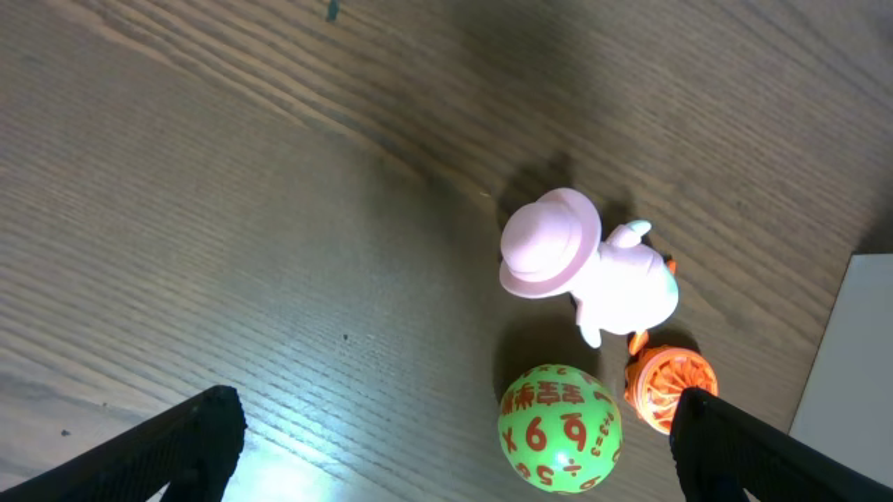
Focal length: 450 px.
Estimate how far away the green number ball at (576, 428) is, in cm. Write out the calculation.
Real size: about 6.3 cm
Endpoints: (497, 428), (621, 428)
Size in the image = 621 - 497 = 124 px
Distance = focal length * real size / size in the image = 450 * 6.3 / 124 = 22.9 cm
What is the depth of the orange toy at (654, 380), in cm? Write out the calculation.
Real size: about 5.1 cm
Endpoints: (628, 401), (694, 350)
Size in the image = sqrt((694 - 628)^2 + (401 - 350)^2) = 83 px
Distance = focal length * real size / size in the image = 450 * 5.1 / 83 = 27.7 cm
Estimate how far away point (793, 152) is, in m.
0.315
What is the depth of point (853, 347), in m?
0.296
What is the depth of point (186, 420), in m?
0.080
